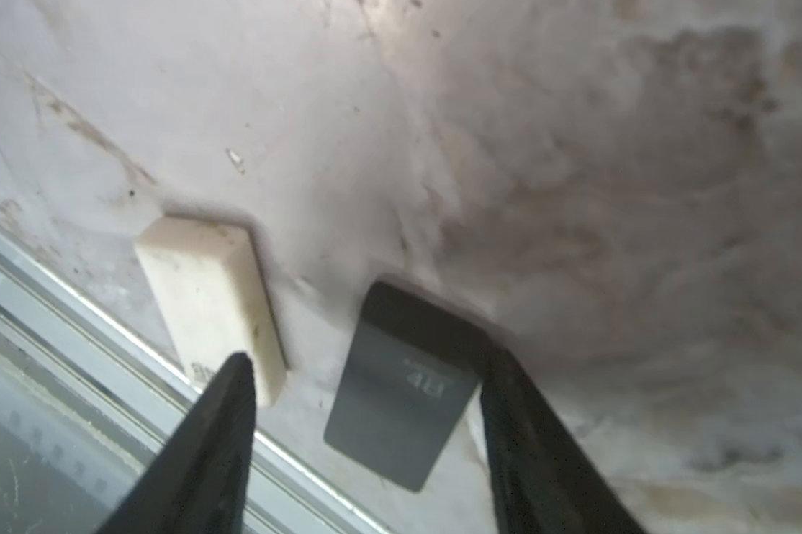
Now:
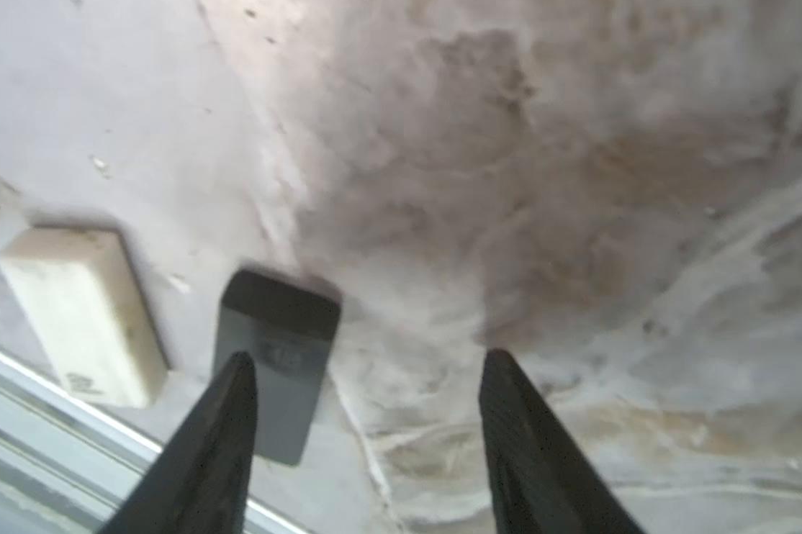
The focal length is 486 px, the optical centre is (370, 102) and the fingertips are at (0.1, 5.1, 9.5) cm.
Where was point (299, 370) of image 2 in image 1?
[438, 397]
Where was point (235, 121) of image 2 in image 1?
[384, 122]
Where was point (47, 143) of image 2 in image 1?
[185, 134]
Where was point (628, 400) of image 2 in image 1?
out of view
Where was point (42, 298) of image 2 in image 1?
[175, 288]
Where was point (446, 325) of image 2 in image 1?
[610, 368]
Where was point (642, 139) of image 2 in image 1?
out of view
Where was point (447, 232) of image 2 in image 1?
[628, 264]
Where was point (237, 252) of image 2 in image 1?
[373, 261]
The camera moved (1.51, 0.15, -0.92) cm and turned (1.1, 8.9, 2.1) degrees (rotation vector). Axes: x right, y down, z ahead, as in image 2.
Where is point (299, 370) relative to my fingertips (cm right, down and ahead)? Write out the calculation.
In image 1: (438, 397)
Lens distortion: small
Without the rotation = (438, 397) rotated by (-1.1, -8.9, -2.1) degrees = (373, 405)
Parallax in x = 373 - 299 = 74 px
Pixels from centre = 373 - 370 = 3 px
Depth = (focal length * move right - pixels from centre * move ahead) / parallax = (486 * 1.51 - 3 * (-0.92)) / 74 = (733.86 - (-2.76)) / 74 = 736.62 / 74 = 10.0 cm
Right of the camera ~ -1.5 cm
Down from the camera ~ 5.1 cm
From the fingertips = (right, down, depth) - fingertips = (-1.5, 5.1, 10.0) - (0.1, 5.1, 9.5) = (-1.6, 0.0, 0.5) cm
Between the fingers? yes
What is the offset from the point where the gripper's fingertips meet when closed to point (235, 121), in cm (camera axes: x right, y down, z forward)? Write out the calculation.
In image 1: (384, 122)
Lens distortion: small
Without the rotation = (384, 122) rotated by (-1.1, -8.9, -2.1) degrees = (309, 132)
Parallax in x = 309 - 235 = 74 px
Pixels from centre = 309 - 370 = -61 px
Depth = (focal length * move right - pixels from centre * move ahead) / parallax = (486 * 1.51 - (-61) * (-0.92)) / 74 = (733.86 - 56.12) / 74 = 677.74 / 74 = 9.2 cm
Right of the camera = (x - centre x) * depth / focal length = (235 - 370) * 9.2 / 486 = -2.6 cm
Down from the camera = (y - centre y) * depth / focal length = (121 - 102) * 9.2 / 486 = 0.4 cm
From the fingertips = (right, down, depth) - fingertips = (-2.6, 0.4, 9.2) - (0.1, 5.1, 9.5) = (-2.7, -4.7, -0.3) cm
Between the fingers? no
